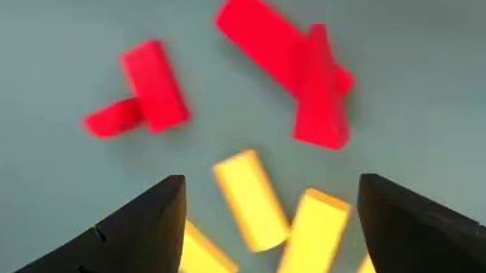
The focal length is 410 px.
Q1. Would cropping away the right half of the photo leave the red block at (x=322, y=125) in it?
A1. No.

Q2. The yellow block at (x=322, y=213) lands on which side, right or left, if the image is flipped side-to-side?
A2. Left.

